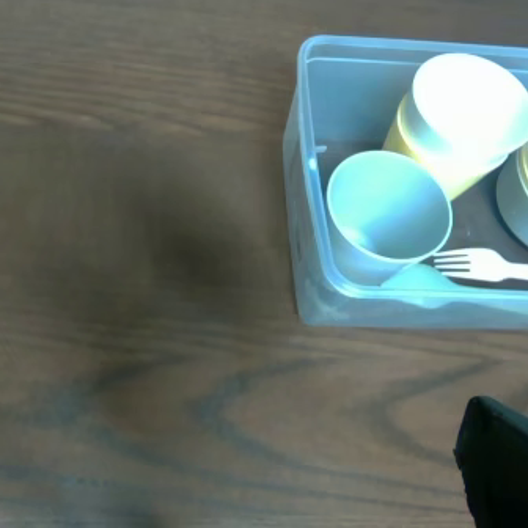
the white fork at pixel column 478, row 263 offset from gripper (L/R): 20.2cm to the right
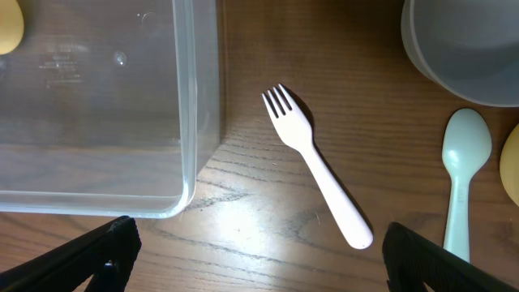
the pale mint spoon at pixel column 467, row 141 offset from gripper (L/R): 15.8cm to the right
